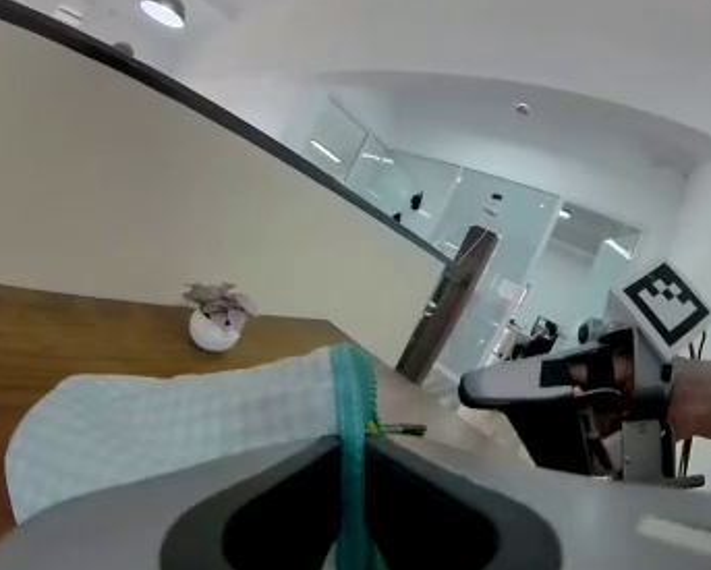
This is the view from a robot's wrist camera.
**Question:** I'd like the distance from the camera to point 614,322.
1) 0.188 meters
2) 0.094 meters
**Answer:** 1

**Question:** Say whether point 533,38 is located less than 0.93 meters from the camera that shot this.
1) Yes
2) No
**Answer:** 2

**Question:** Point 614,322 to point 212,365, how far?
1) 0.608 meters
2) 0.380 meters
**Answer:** 2

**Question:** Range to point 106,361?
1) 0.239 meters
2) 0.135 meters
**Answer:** 1

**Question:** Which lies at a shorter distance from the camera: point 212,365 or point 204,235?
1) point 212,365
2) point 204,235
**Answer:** 1

